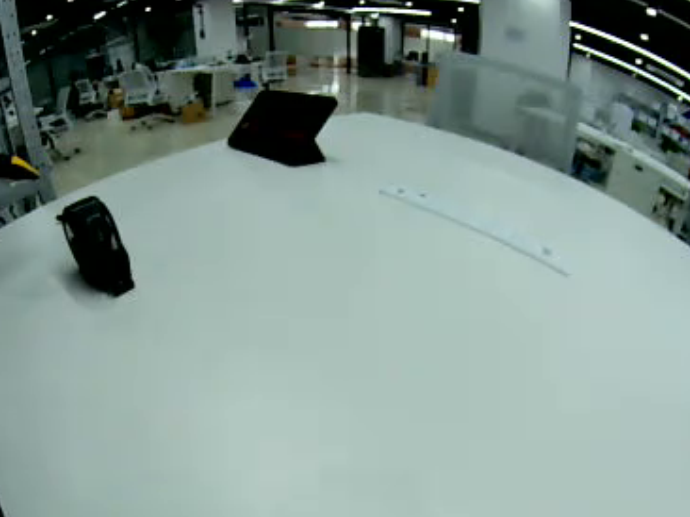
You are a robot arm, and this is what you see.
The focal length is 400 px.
Operator: How far is the tape measure at (93, 240) from where the picture was taken? [millimeters]
Robot: 337
Operator: What's the distance from my viewpoint to the point at (464, 274)? [millimeters]
Robot: 408
Operator: camera to the point at (70, 61) distance pls
[millimeters]
Robot: 4432
Operator: How big is the depth gap between the point at (402, 255) and the point at (398, 489)? [millimeters]
Robot: 224
